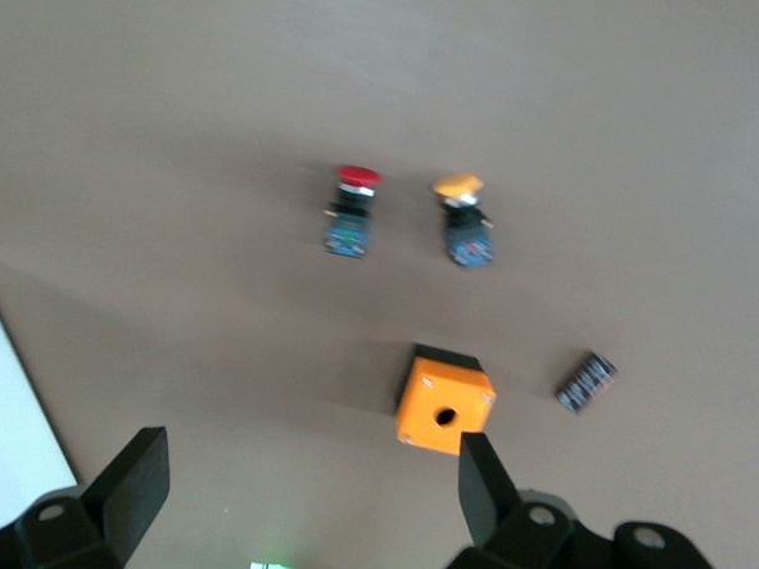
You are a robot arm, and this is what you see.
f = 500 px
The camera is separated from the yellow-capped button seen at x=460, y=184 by four hundred thirty-nine millimetres.
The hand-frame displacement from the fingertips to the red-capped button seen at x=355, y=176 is seventeen millimetres right, one hundred three millimetres up and two hundred eighty-four millimetres forward.
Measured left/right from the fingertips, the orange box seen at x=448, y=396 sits one hundred five millimetres right.
